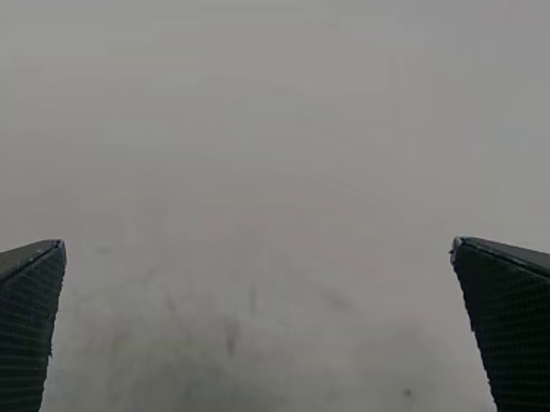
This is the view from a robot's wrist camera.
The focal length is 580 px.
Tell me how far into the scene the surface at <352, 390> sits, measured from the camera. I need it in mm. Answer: 137 mm
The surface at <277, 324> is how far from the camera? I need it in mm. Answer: 150 mm
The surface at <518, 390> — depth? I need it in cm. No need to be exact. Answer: 9 cm
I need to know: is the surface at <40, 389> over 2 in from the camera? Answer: Yep
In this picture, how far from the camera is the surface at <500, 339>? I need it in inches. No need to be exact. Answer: 4 in
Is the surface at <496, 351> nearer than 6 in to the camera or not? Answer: Yep
